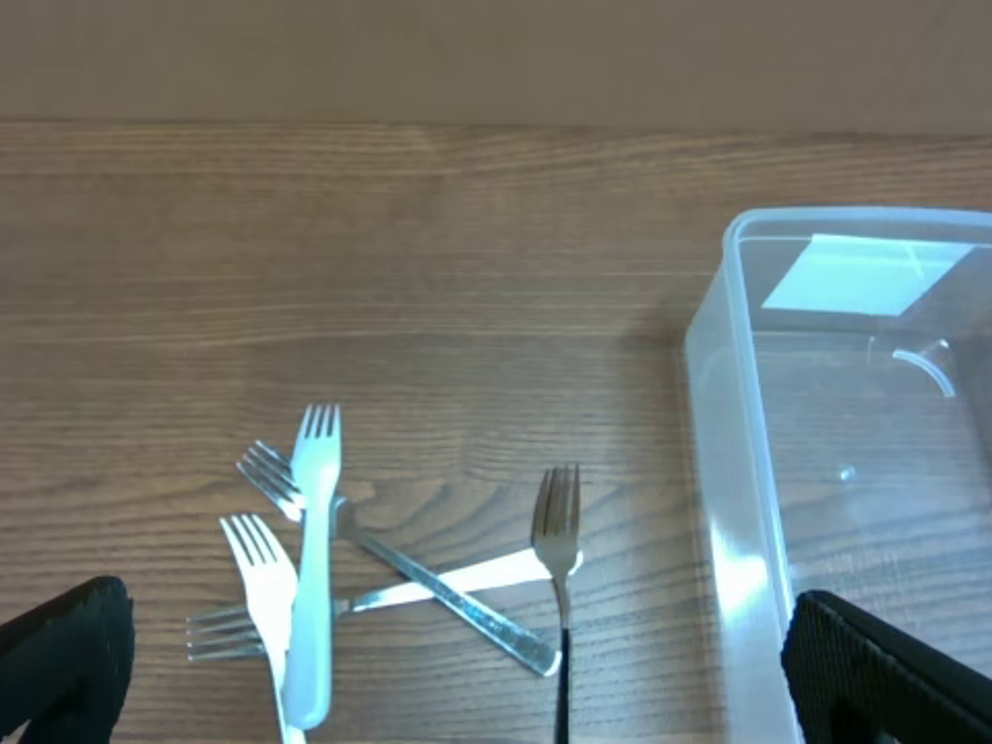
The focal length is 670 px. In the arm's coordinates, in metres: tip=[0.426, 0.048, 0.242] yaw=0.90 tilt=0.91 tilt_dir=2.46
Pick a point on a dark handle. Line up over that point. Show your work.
Dark handle: pixel (565, 674)
Going straight down, the gripper lands at: (446, 671)
Error right in the picture ≈ 0.057 m
Error up in the picture ≈ -0.002 m
Picture right, in the arm's axes = (cos(yaw), sin(yaw)) = (cos(0.90), sin(0.90)) = (0.622, 0.783)
Picture up, in the arm's axes = (-sin(yaw), cos(yaw)) = (-0.783, 0.622)
Move = error right × picture right + error up × picture up = 0.057 × (0.622, 0.783) + (-0.002) × (-0.783, 0.622) = (0.037, 0.043) m
New position = tip + move = (0.426, 0.048) + (0.037, 0.043) = (0.463, 0.091) m
Distance to move = √(0.037² + 0.043²) = 0.057 m
Lined up before the move (within 0.02 m)? 0.057 ≥ 0.02, so no
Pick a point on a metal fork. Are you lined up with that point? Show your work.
Metal fork: pixel (554, 530)
Going straight down, the gripper lands at: (446, 671)
Error right in the picture ≈ 0.056 m
Error up in the picture ≈ 0.068 m
Picture right, in the arm's axes = (cos(yaw), sin(yaw)) = (cos(0.90), sin(0.90)) = (0.622, 0.783)
Picture up, in the arm's axes = (-sin(yaw), cos(yaw)) = (-0.783, 0.622)
Move = error right × picture right + error up × picture up = 0.056 × (0.622, 0.783) + 0.068 × (-0.783, 0.622) = (-0.018, 0.086) m
New position = tip + move = (0.426, 0.048) + (-0.018, 0.086) = (0.408, 0.134) m
Distance to move = √((-0.018)² + 0.086²) = 0.088 m
Lined up (within 0.02 m)? 0.088 ≥ 0.02, so no
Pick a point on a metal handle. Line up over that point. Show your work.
Metal handle: pixel (517, 641)
Going straight down, the gripper lands at: (446, 671)
Error right in the picture ≈ 0.035 m
Error up in the picture ≈ 0.014 m
Picture right, in the arm's axes = (cos(yaw), sin(yaw)) = (cos(0.90), sin(0.90)) = (0.622, 0.783)
Picture up, in the arm's axes = (-sin(yaw), cos(yaw)) = (-0.783, 0.622)
Move = error right × picture right + error up × picture up = 0.035 × (0.622, 0.783) + 0.014 × (-0.783, 0.622) = (0.011, 0.036) m
New position = tip + move = (0.426, 0.048) + (0.011, 0.036) = (0.437, 0.084) m
Distance to move = √(0.011² + 0.036²) = 0.038 m
Lined up before the move (within 0.02 m)? 0.038 ≥ 0.02, so no
